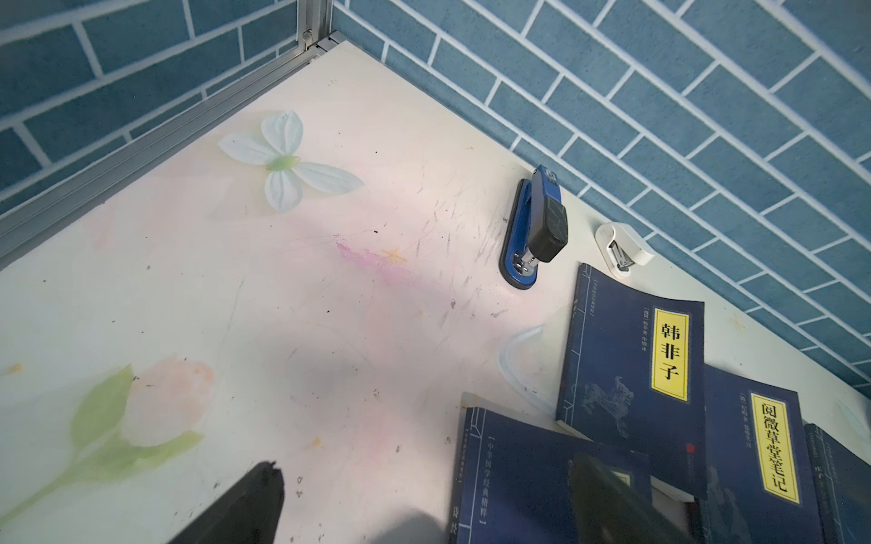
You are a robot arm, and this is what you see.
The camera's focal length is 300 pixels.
Which side edge of the image, left or right, would the book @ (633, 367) reach first if pushed sideways along the shortest route out? -> right
If the gripper swept sideways toward the book, which of its sides, left or right, would the gripper reach first, as seen from the camera? -> left
From the camera's view, to which side is the stapler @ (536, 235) displaced from the gripper, left or right? -> right
